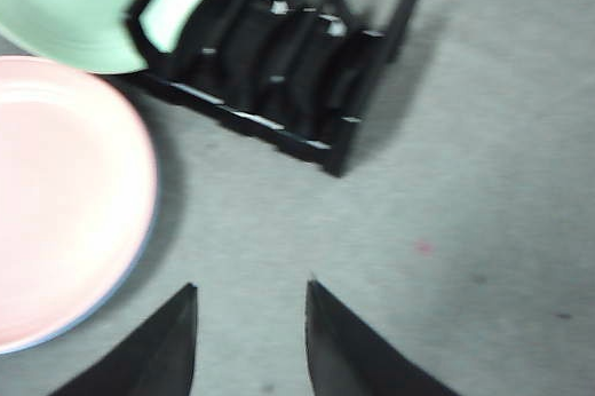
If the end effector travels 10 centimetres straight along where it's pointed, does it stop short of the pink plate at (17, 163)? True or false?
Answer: true
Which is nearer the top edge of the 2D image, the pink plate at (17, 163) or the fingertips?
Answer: the pink plate at (17, 163)
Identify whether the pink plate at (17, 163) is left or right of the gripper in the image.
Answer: left
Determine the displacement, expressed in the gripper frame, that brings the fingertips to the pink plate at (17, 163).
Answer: left 16.3 centimetres, then down 5.1 centimetres, then forward 23.9 centimetres
